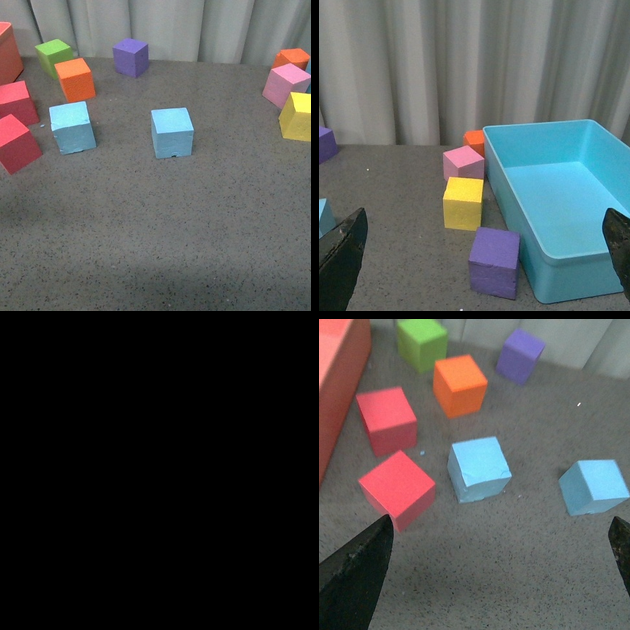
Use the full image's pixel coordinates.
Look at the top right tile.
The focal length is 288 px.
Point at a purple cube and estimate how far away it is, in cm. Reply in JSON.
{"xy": [494, 261], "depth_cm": 34.4}
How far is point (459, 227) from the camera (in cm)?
46.9
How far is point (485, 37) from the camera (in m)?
0.605
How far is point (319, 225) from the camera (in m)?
0.406
